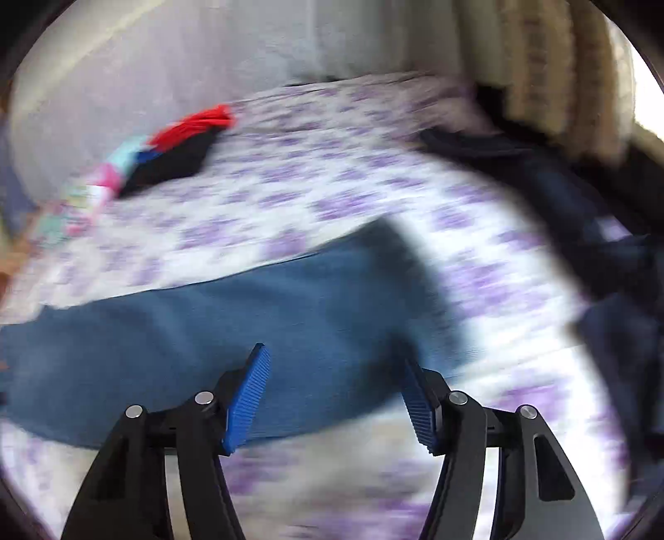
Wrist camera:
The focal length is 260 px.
What is the true 3D distance from the surface at 342,465 to the jeans near 249,315? No need to be exact.
Answer:
94 mm
The jeans near 249,315 vs the surface at 342,465: how much deeper into the scene is the first? No need to be exact.
Answer:
48 mm
What's the camera depth reading for the surface at 504,304? No need to be exact.
Answer:
151 mm
What is the direct line distance between the surface at 311,71 and the surface at 228,135? No need to be exact.
Answer:
305 mm
Looking at this photo, what's the depth of the surface at 311,71? No need to be exact.
Answer:
551 mm
Where along the depth axis is the surface at 309,65, counting from the camera? No need to be exact.
Answer:
534 mm
Of the surface at 520,204 and the surface at 228,135, is the latter farther from the camera?
Answer:
yes
